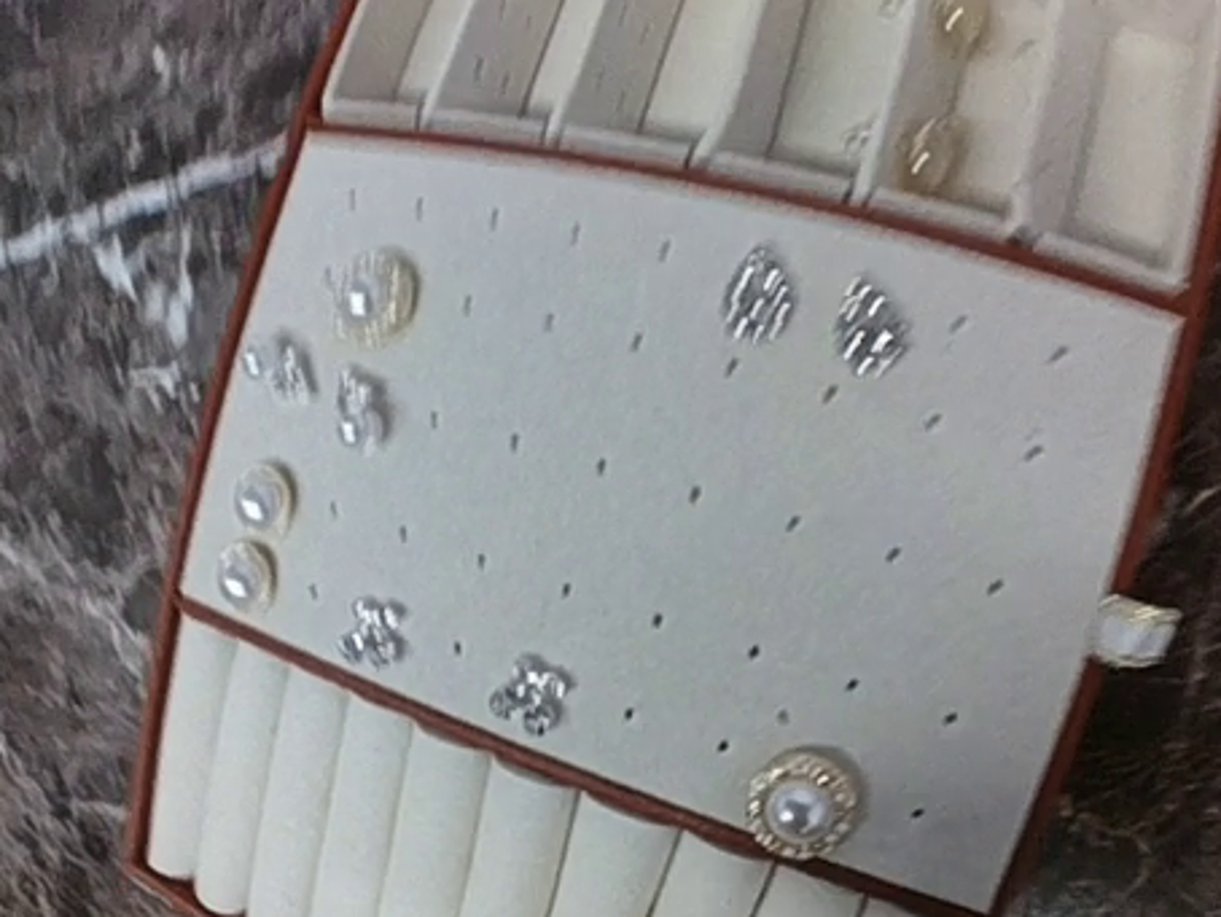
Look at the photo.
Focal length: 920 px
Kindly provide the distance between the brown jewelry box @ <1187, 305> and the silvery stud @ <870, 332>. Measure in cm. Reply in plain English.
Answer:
It comes to 4.6cm.
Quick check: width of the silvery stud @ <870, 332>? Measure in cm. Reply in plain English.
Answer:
It measures about 1.1cm.
